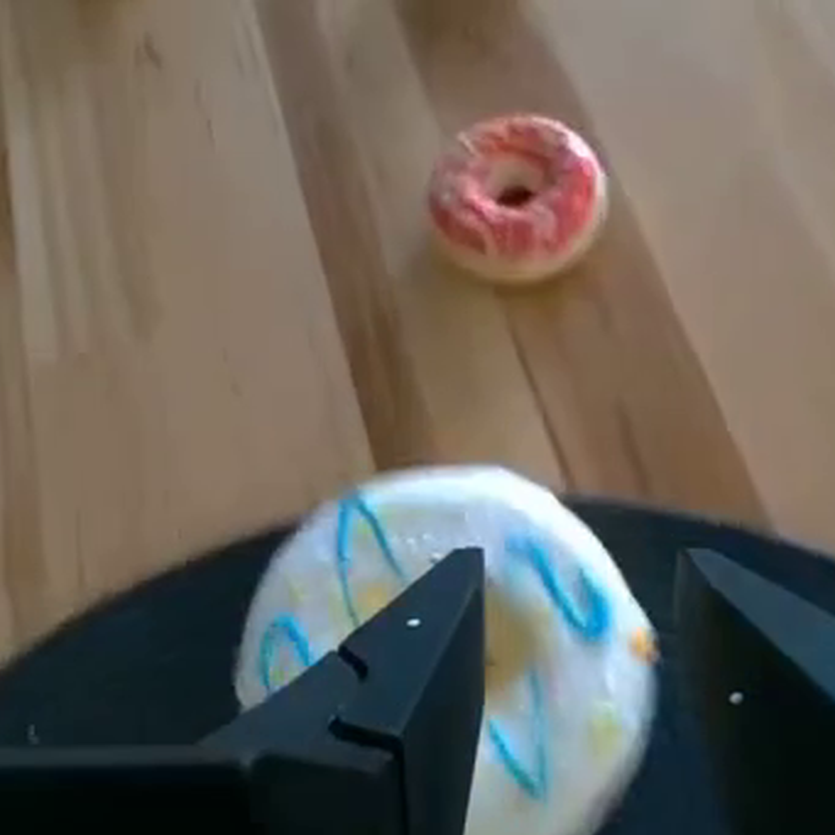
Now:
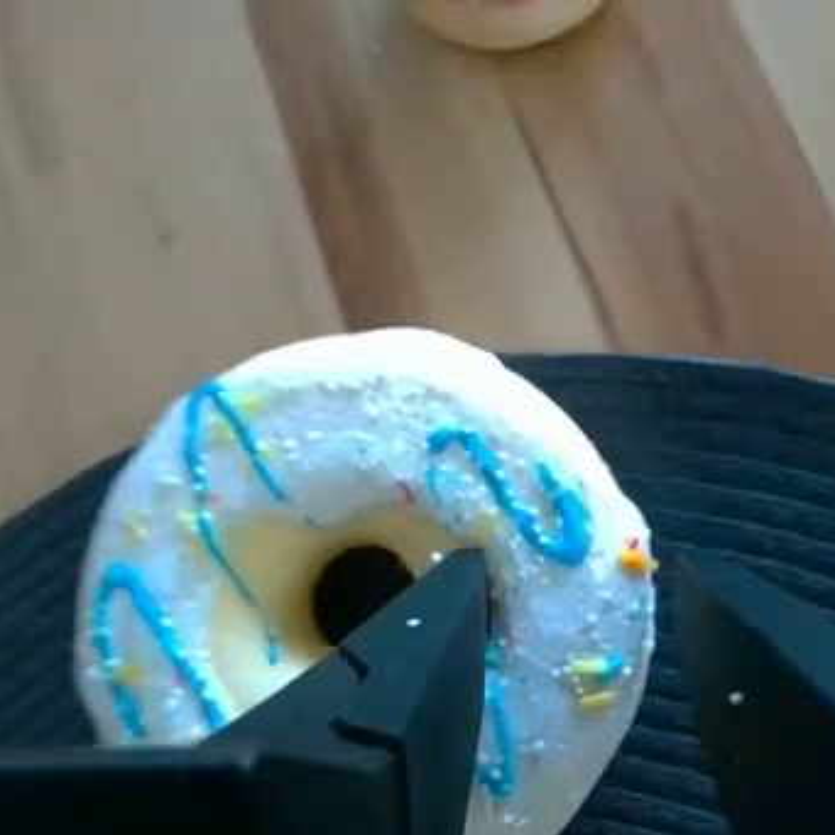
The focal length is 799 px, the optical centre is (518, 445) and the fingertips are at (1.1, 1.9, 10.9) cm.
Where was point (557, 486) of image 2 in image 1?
[586, 580]
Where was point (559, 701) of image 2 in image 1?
[584, 739]
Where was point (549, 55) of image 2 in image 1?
[536, 293]
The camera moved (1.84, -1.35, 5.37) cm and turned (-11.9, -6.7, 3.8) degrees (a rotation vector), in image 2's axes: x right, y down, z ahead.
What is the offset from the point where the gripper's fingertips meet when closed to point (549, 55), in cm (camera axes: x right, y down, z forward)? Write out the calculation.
Match in image 1: (536, 293)
Lens distortion: small
With the camera's turn undone = (536, 293) rotated by (11.9, 6.7, -3.8) degrees = (618, 105)
Parallax in x = 618 - 549 = 69 px
Pixels from centre = 618 - 518 = 100 px
Depth = (focal length * move right - pixels from centre * move ahead) / parallax = (799 * 1.84 - 100 * 5.37) / 69 = (1470.16 - 537) / 69 = 933.16 / 69 = 13.5 cm
Right of the camera = (x - centre x) * depth / focal length = (549 - 518) * 13.5 / 799 = 0.5 cm
Down from the camera = (y - centre y) * depth / focal length = (55 - 445) * 13.5 / 799 = -6.6 cm
From the fingertips = (right, down, depth) - fingertips = (0.5, -6.6, 13.5) - (1.1, 1.9, 10.9) = (-0.6, -8.5, 2.6) cm
Would closing now pinch that exact spot? no
